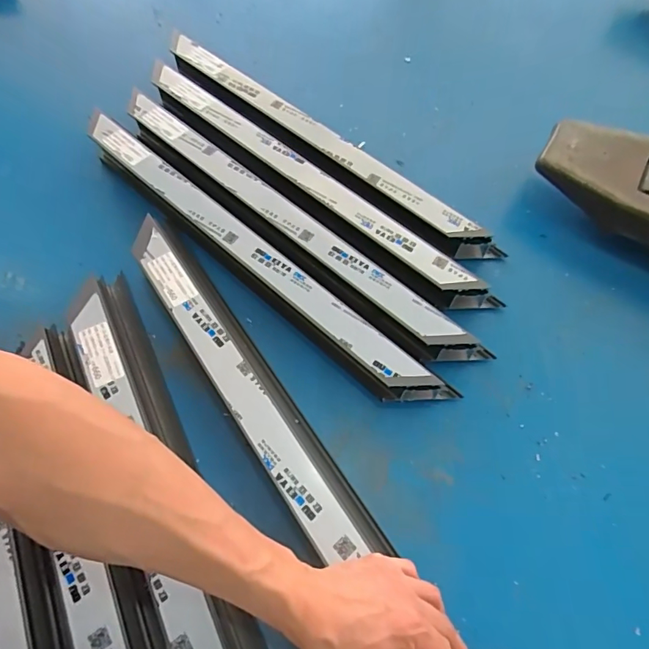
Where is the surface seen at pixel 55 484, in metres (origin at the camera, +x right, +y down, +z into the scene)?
(-0.146, 0.087, 0.252)

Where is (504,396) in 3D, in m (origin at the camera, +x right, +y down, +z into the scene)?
(0.202, 0.081, 0.521)

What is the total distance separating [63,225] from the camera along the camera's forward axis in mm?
791

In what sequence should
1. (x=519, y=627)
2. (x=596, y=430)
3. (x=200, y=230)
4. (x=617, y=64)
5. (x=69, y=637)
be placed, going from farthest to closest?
(x=617, y=64)
(x=200, y=230)
(x=596, y=430)
(x=519, y=627)
(x=69, y=637)

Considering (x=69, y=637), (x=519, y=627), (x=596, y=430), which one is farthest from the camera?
(x=596, y=430)

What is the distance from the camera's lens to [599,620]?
17.01 inches

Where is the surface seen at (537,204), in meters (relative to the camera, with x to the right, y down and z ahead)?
(0.287, -0.162, 0.626)

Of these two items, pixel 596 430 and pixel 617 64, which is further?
pixel 617 64

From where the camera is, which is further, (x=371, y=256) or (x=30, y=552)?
(x=371, y=256)

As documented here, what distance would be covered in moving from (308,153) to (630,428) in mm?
511

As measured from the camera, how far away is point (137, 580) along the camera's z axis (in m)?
0.395

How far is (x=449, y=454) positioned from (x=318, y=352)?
179mm

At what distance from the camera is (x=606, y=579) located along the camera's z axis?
445mm

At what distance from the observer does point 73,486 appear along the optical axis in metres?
0.256

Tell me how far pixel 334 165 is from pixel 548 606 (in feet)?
1.796

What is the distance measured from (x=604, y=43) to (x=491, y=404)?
0.929 metres

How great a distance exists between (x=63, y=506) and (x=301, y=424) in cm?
26.7

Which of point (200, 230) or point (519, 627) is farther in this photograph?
point (200, 230)

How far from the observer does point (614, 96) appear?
108.3 centimetres

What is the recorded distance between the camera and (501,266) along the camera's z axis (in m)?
0.610

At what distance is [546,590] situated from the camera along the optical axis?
0.441m

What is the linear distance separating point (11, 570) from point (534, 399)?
1.749 feet

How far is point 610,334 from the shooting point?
0.559 m
